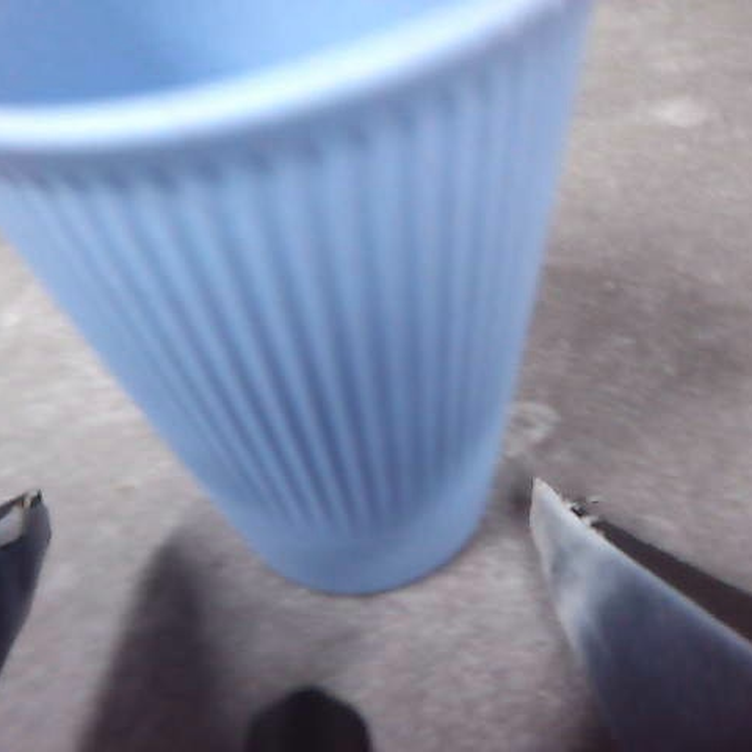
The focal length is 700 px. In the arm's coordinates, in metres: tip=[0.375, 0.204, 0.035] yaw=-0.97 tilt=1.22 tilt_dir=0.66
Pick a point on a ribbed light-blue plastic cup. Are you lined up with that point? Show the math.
Ribbed light-blue plastic cup: pixel (279, 202)
Spot straight below the gripper: (309, 562)
Gap right in the image ≈ 0.011 m, after correcting for the viewing angle (in raw pixels, the point is left of the landing spot)
Gap up in the image ≈ -0.028 m, after correcting for the viewing angle (in raw pixels, the point is above the landing spot)
Image right, in the arm's axes = (cos(yaw), sin(yaw)) = (cos(-0.97), sin(-0.97)) = (0.565, -0.825)
Image up, in the arm's axes = (-sin(yaw), cos(yaw)) = (0.825, 0.565)
Move = gap right × image right + gap up × image up = 0.011 × (0.565, -0.825) + (-0.028) × (0.825, 0.565) = (-0.017, -0.025) m
Target = tip + move = (0.375, 0.204) + (-0.017, -0.025) = (0.358, 0.179) m
Length of the move = √((-0.017)² + (-0.025)²) = 0.030 m
Lined up (within 0.02 m)? 0.030 ≥ 0.02, so no
